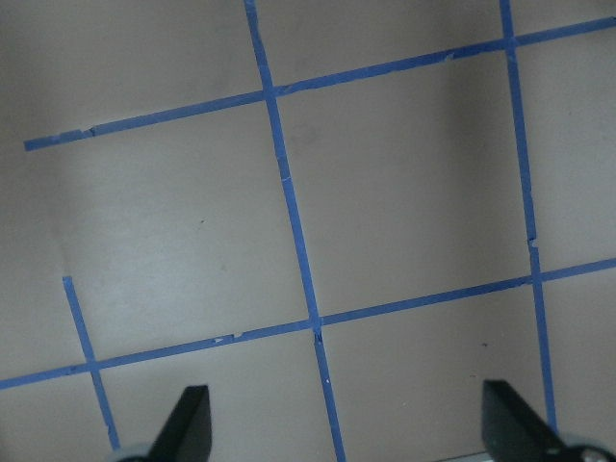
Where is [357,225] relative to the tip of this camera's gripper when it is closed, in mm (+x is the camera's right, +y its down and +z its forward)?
(37, -63, 303)

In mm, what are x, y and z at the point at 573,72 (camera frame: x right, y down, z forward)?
(258, -156, 437)

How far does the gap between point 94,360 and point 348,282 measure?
289mm

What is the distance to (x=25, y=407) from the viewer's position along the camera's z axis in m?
0.496

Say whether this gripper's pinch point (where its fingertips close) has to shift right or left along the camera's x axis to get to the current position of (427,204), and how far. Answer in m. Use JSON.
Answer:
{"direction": "right", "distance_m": 0.109}

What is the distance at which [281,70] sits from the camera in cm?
43.5

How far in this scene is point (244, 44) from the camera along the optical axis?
1.413 ft

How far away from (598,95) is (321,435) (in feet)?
1.509

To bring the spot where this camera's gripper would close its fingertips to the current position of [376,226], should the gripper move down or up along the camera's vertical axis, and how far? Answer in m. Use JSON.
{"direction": "up", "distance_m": 0.062}

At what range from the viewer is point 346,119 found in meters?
0.444

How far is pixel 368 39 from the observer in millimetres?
431

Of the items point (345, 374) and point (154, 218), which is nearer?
point (154, 218)

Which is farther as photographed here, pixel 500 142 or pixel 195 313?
pixel 195 313

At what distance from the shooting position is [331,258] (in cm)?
46.9

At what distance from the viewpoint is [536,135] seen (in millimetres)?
448

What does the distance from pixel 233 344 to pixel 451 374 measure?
9.53 inches

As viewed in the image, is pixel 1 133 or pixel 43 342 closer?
pixel 1 133

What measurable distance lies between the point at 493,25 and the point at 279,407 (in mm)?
452

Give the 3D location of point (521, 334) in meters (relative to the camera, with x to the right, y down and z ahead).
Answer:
(0.229, 0.112, 0.486)

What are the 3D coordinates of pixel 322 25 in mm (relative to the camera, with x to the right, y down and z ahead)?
(12, -197, 428)

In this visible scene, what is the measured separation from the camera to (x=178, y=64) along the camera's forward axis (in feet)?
1.422

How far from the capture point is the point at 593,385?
19.58 inches

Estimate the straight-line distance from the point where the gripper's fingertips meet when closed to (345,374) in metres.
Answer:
0.348

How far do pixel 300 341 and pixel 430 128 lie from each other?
10.23 inches

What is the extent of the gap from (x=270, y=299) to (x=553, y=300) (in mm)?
303
